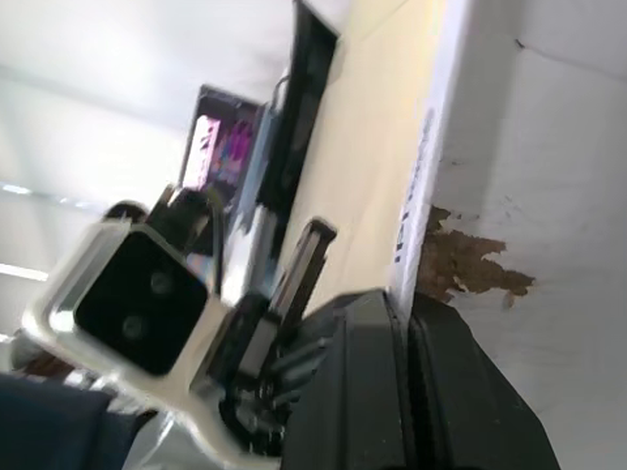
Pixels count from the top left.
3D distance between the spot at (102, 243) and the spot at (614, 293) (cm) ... 15.0
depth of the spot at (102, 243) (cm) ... 17.0
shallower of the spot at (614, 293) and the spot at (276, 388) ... spot at (614, 293)
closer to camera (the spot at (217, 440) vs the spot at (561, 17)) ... spot at (561, 17)
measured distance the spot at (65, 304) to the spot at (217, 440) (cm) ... 6.6
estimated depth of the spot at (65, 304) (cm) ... 15.8
